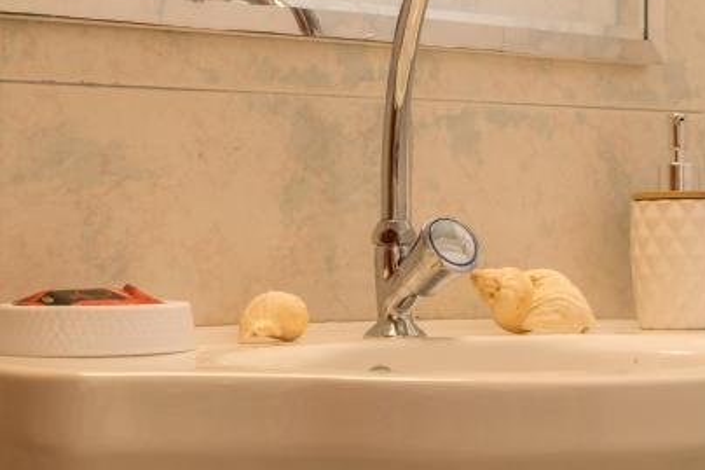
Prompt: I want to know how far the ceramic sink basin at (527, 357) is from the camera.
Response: approximately 1.46m

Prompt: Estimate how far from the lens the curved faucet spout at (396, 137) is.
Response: approximately 1.52m

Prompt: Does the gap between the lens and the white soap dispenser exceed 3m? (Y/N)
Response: N

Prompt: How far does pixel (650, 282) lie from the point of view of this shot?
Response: approximately 1.59m

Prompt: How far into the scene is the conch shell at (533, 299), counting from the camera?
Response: approximately 1.52m

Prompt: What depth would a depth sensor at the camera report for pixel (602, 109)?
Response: approximately 1.72m

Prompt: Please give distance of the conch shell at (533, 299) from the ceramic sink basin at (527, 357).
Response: approximately 0.07m

